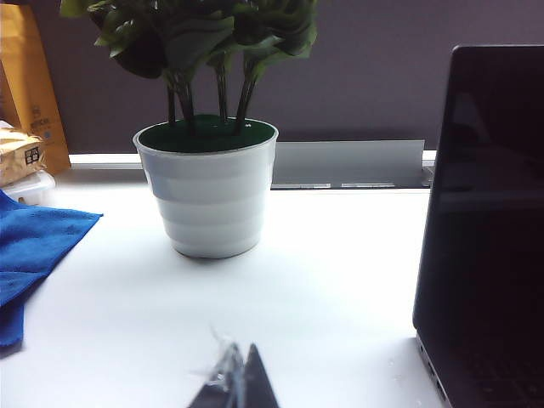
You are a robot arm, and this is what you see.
[request] Tell me the sideways distance I'd have to cover to line up with the blue cloth at column 34, row 246. Roughly is fine. Write numbers in words.
[reply] Twenty-seven centimetres left
[request] How far ahead of the fingertips is the green plant at column 208, row 200, measured along the gripper's pointing direction? Roughly is fine. Write numbers in words.
[reply] Twenty-eight centimetres
[request] Tool tip moves 70 centimetres along its heading. Still short of the blue cloth at column 34, row 246 afterwards? (yes/no)
[reply] No
[request] Right or left: which way to slide the gripper toward the green plant at column 208, row 200?
[reply] Left
